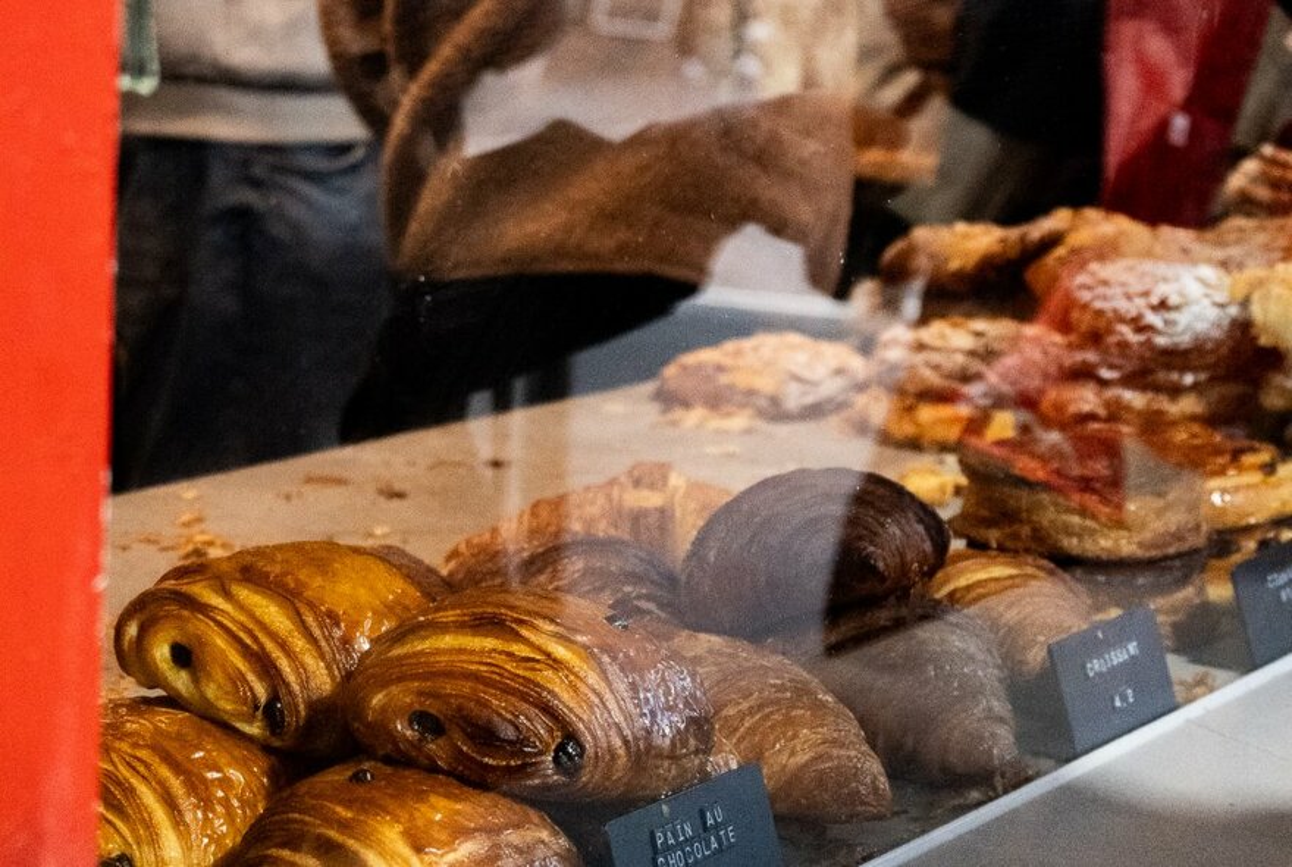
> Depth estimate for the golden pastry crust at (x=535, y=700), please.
668 mm
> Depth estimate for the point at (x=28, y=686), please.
537 mm
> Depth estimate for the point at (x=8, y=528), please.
528 mm
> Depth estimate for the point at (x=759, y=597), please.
818 mm
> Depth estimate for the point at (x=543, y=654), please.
678 mm
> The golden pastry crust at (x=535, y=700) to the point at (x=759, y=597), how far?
168 mm
